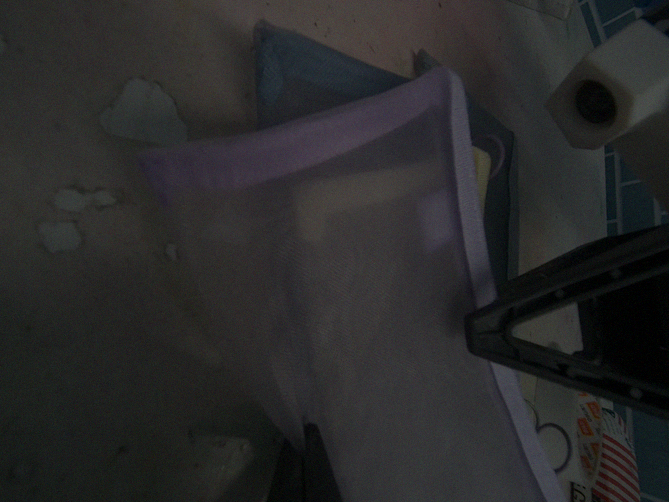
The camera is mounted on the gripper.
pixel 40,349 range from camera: 2 in
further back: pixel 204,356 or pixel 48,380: Pixel 204,356
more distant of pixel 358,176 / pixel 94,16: Pixel 358,176
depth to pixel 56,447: 2 in
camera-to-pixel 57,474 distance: 2 in
